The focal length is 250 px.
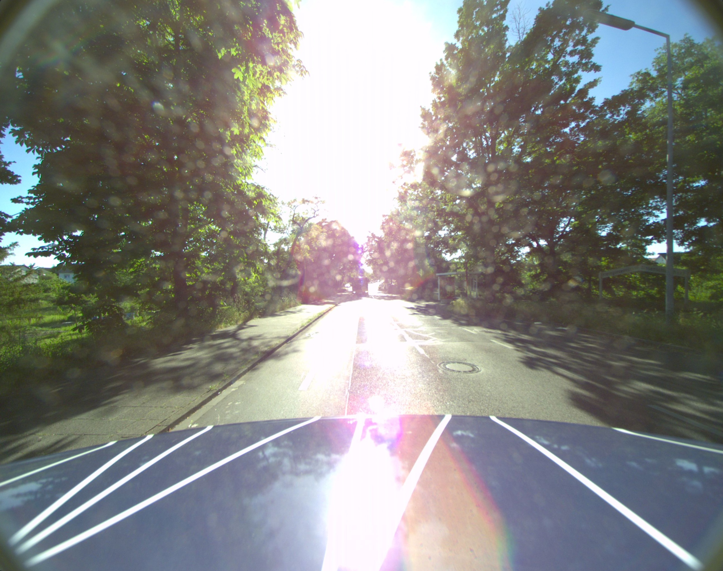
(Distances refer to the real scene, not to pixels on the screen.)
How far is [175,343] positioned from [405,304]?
17054 mm

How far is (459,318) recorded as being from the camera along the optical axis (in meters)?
12.7

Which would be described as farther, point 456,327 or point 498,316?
point 498,316

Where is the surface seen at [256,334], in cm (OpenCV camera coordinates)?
(-364, 157, 871)

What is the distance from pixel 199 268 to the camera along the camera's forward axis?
11600 mm

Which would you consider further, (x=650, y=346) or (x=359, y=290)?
(x=359, y=290)

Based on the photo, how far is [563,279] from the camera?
66.5 feet

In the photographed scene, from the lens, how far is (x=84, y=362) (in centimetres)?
475

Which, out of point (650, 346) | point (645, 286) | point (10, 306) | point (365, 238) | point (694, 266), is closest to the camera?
point (650, 346)

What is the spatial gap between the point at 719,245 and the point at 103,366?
69.6 ft

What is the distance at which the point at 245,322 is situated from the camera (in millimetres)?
10997

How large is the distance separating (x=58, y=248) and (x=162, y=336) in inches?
155

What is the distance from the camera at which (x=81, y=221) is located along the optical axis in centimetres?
705

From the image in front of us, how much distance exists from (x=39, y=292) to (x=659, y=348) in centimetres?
1907

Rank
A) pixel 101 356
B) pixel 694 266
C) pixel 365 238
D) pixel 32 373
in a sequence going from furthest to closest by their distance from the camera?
pixel 365 238 > pixel 694 266 > pixel 101 356 > pixel 32 373

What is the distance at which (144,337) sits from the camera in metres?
5.96

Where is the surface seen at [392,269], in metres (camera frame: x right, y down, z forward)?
(6.31, -4.06, 53.66)

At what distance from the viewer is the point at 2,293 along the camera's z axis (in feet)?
27.1

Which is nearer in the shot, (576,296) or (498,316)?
(498,316)

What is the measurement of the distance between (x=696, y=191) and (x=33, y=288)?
86.5ft

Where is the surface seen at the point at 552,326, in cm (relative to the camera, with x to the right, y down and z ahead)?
(688, 137, 921)

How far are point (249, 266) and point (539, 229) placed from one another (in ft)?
66.0

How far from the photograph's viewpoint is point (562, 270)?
22.1m
